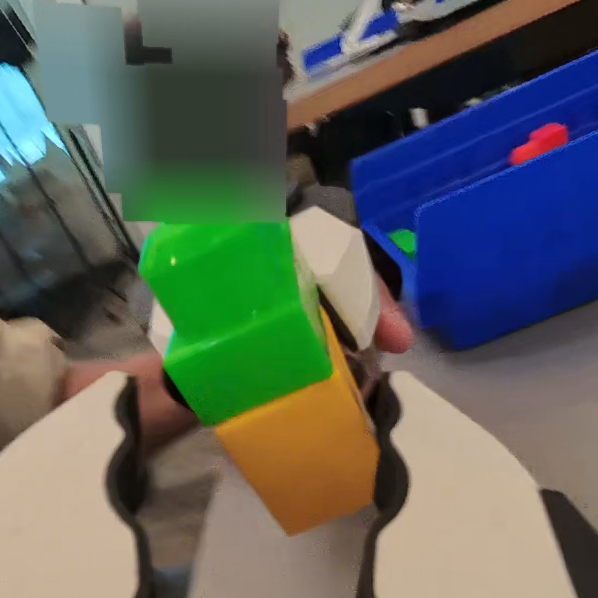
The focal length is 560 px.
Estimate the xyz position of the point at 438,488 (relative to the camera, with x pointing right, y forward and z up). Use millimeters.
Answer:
(22, 87, -31)

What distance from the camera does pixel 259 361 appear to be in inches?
4.54

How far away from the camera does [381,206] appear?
543 mm

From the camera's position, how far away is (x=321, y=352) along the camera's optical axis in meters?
0.118

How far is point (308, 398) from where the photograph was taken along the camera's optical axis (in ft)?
0.394

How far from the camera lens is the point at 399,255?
408 millimetres

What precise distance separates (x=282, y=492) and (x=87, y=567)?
6.6 centimetres

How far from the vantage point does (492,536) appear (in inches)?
3.07

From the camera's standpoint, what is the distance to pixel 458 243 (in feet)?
1.114

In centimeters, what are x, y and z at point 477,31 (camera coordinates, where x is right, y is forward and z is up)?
(19.6, 72.3, 28.6)

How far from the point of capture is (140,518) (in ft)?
4.637

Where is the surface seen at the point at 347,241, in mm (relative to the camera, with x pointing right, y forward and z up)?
(15, 189, 16)

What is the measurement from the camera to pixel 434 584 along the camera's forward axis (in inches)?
2.71
